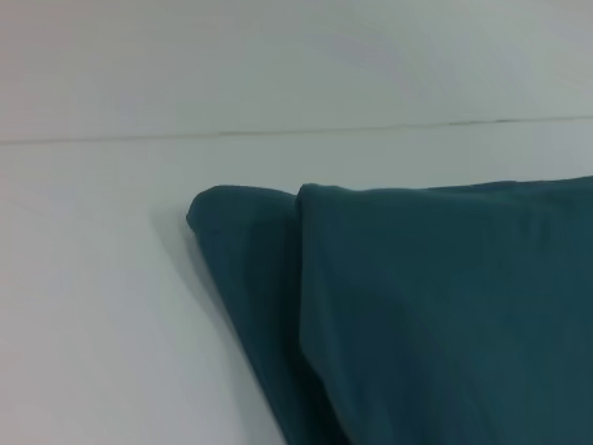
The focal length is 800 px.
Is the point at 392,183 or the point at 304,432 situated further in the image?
the point at 392,183

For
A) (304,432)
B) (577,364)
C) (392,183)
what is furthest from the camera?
(392,183)

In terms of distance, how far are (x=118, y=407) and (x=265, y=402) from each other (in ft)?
0.163

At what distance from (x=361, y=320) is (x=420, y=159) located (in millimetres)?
139

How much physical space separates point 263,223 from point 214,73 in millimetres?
132

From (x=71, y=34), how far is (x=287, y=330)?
231mm

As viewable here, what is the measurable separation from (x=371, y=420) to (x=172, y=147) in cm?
17.1

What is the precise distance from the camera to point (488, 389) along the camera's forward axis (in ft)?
0.946

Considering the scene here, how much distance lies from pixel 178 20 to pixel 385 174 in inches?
6.66

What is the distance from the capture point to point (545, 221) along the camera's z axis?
38.1 cm

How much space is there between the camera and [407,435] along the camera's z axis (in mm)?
265

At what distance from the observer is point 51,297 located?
287 mm

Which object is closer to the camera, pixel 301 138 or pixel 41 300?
pixel 41 300

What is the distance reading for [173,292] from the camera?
0.302m

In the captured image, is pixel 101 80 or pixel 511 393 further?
pixel 101 80

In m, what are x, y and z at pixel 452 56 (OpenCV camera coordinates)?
(0.100, -0.107, 0.522)

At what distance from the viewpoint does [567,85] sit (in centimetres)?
52.8

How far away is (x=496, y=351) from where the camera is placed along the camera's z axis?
12.04 inches

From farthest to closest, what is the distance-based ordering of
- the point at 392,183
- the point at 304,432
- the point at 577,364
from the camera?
the point at 392,183
the point at 577,364
the point at 304,432

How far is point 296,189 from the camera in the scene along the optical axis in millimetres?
369

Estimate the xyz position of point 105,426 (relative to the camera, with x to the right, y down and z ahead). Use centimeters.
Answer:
(-6.1, 6.5, 25.2)

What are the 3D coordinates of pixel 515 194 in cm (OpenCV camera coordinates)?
(10.8, -1.4, 39.8)

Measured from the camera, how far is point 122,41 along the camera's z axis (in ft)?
1.449
